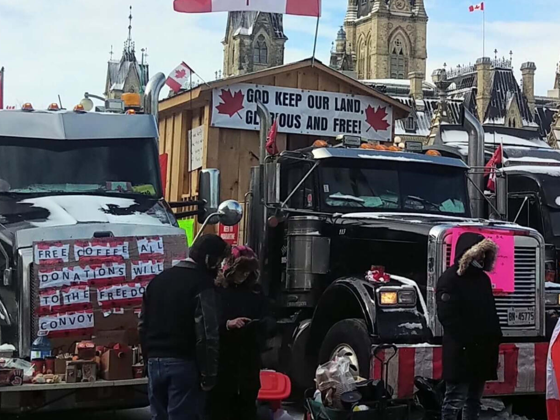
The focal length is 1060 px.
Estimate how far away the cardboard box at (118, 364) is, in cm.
808.6
